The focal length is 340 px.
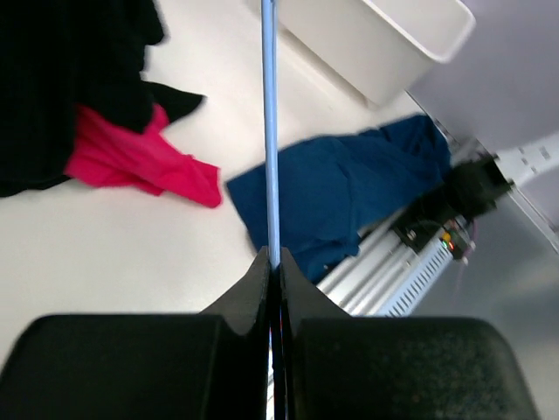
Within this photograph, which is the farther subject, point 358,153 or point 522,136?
point 522,136

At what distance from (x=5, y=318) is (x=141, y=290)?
12.8cm

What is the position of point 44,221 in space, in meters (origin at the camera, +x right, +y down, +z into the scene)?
(-0.271, 0.010, 0.387)

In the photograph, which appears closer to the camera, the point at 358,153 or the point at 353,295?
the point at 353,295

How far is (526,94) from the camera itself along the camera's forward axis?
0.706m

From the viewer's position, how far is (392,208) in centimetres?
57.4

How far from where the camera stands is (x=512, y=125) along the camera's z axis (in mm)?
750

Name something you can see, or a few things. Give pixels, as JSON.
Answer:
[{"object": "blue hanger", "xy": [269, 131]}]

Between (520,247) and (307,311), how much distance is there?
79.4 cm

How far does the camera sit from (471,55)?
73.7cm

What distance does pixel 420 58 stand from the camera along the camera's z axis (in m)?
0.563

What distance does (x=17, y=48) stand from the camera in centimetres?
26.1

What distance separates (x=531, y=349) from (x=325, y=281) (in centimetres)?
41.2

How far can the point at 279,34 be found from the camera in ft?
2.276

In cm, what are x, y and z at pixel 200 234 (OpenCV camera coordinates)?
(-10.7, 2.9, 45.2)

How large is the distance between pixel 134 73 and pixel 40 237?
0.212m

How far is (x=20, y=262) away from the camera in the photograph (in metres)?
0.362

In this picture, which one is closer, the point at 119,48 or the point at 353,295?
the point at 119,48
